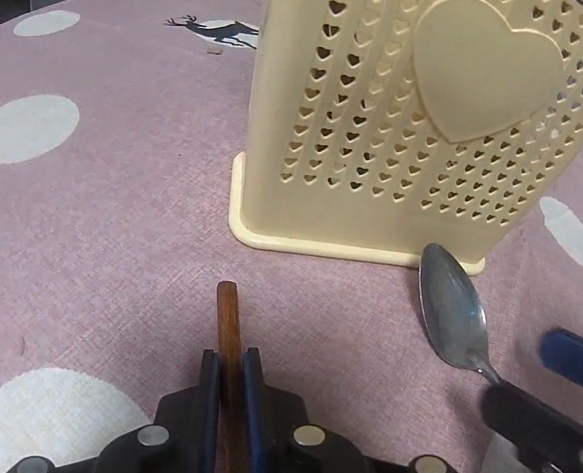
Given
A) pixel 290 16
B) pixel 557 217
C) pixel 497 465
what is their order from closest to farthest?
pixel 290 16 → pixel 497 465 → pixel 557 217

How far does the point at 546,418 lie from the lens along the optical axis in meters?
0.091

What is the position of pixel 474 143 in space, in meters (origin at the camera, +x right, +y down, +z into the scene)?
(0.065, -0.033, 0.125)

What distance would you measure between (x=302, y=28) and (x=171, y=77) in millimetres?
179

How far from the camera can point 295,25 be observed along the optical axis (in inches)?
3.67

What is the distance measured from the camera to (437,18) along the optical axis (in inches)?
3.48

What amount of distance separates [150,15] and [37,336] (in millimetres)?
328

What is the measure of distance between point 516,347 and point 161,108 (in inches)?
9.19

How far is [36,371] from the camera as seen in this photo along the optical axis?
10.6cm

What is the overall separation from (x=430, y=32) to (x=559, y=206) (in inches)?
9.99

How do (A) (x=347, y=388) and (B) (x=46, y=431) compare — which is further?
(A) (x=347, y=388)

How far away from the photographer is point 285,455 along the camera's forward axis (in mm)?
74

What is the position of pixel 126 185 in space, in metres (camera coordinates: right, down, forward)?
(-0.076, -0.024, 0.169)

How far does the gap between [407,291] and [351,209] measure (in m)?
0.048

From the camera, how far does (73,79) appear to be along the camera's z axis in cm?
22.2

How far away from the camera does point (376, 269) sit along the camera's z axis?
172mm

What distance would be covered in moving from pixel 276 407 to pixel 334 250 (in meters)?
0.087

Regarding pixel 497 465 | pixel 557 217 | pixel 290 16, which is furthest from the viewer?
pixel 557 217

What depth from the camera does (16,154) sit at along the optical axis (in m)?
0.167

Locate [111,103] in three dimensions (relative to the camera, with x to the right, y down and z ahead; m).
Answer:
(-0.106, -0.083, 0.210)

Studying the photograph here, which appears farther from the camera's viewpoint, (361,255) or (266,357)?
(361,255)

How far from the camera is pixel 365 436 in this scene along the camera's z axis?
122 mm

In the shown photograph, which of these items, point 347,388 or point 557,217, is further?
point 557,217
